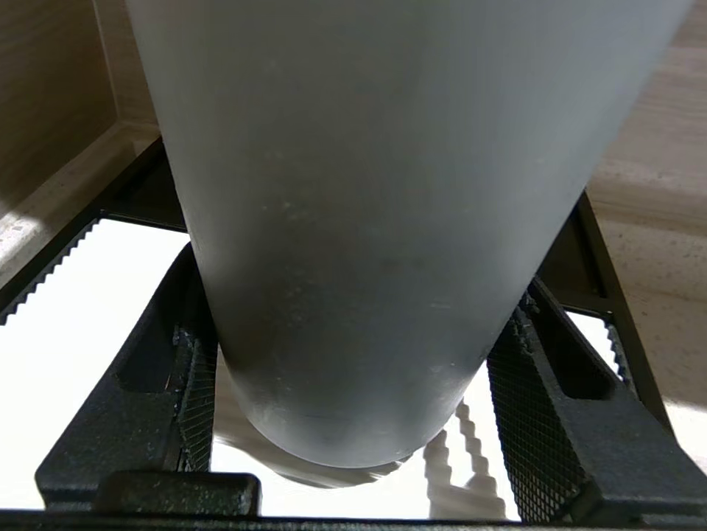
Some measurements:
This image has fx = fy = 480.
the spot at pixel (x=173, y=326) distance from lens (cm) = 9.5
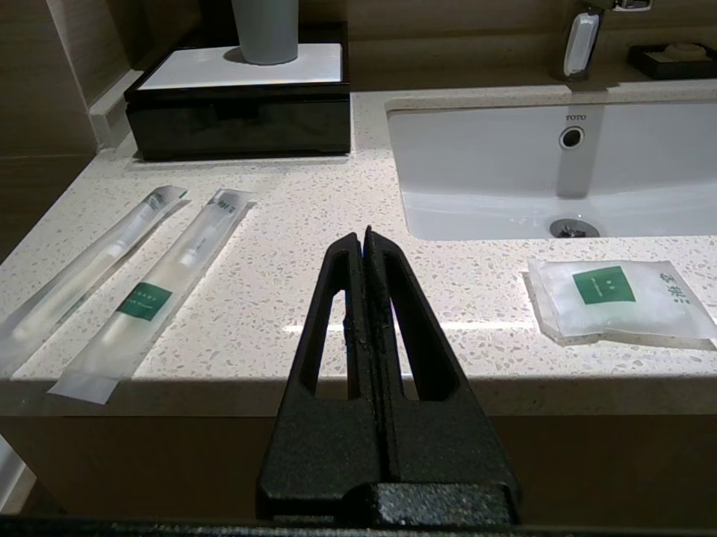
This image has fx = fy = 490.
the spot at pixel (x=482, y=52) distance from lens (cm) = 67.1
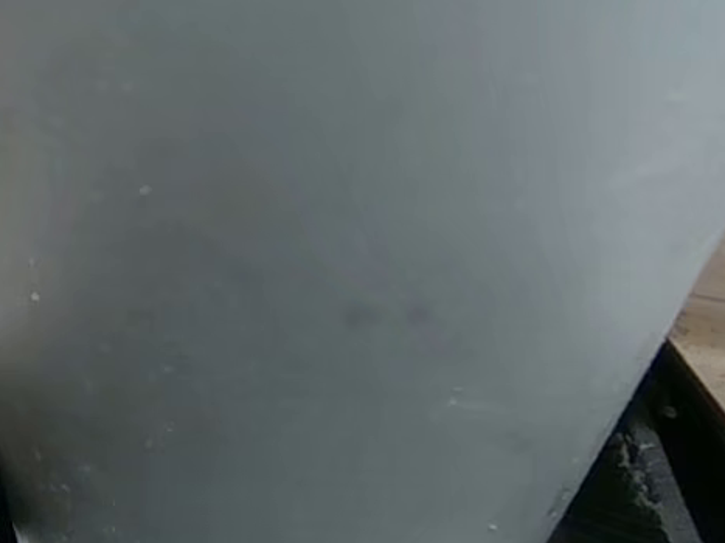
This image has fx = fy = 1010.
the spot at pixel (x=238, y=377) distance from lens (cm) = 7.0
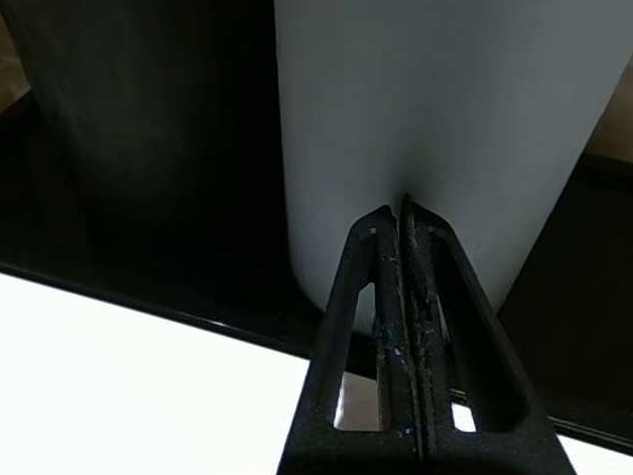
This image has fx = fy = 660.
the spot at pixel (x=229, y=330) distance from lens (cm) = 15.6
